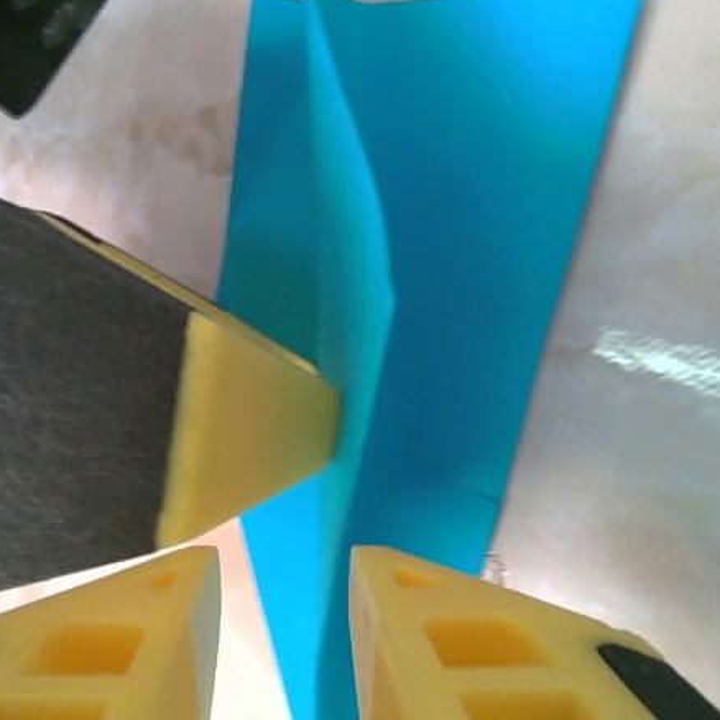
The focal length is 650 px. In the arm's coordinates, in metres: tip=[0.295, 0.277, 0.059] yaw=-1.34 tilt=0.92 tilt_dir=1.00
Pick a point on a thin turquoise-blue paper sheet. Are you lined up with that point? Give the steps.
Thin turquoise-blue paper sheet: at (420, 148)
Where the gripper would land if lowered vertically: (450, 535)
Offset right in the picture ≈ -0.001 m
Offset up in the picture ≈ 0.081 m
Picture right, in the arm's axes = (cos(yaw), sin(yaw)) = (cos(-1.34), sin(-1.34)) = (0.229, -0.973)
Picture up, in the arm's axes = (-sin(yaw), cos(yaw)) = (0.973, 0.229)
Move = offset right * picture right + offset up * picture up = -0.001 * (0.229, -0.973) + 0.081 * (0.973, 0.229) = (0.079, 0.020) m
New position = tip + move = (0.295, 0.277) + (0.079, 0.020) = (0.374, 0.297) m
Distance to move = sqrt(0.079^2 + 0.020^2) = 0.081 m
Lined up (within 0.02 m)? 0.081 >= 0.02, so no
